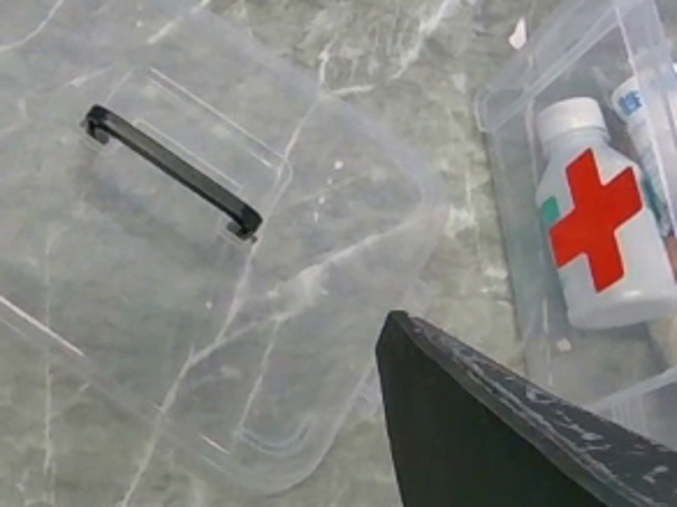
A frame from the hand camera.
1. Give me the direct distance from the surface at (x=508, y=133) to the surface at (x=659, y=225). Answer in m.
0.115 meters
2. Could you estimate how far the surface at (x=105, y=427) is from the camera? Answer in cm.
37.6 centimeters
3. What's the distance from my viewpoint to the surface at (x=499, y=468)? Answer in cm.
10.8 centimeters
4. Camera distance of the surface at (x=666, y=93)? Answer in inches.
15.0 inches
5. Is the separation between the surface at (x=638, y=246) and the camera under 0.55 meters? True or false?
true
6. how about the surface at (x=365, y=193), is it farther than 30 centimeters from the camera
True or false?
true
